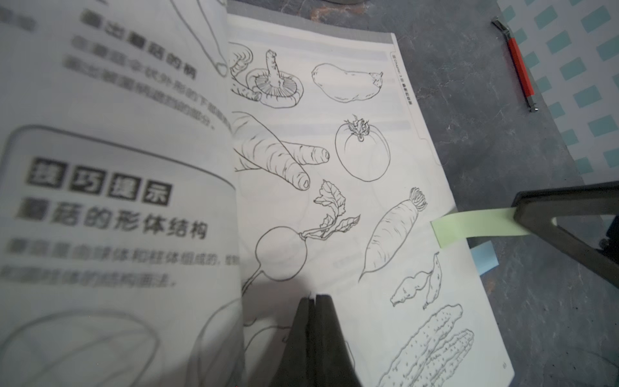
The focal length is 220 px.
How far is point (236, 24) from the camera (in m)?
0.14
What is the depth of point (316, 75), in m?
0.15
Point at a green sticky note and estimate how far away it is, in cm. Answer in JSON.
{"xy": [469, 227], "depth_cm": 16.0}
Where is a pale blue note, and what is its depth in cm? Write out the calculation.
Pixel: (484, 259)
Opposite edges: (480, 244), (489, 270)
Span in pixels = sqrt((489 - 480)^2 + (270 - 244)^2) = 28 px
Actual span ≈ 2.2 cm
Distance = focal length * actual span / span in pixels = 220 * 2.2 / 28 = 17.3 cm
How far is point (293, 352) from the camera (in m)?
0.07
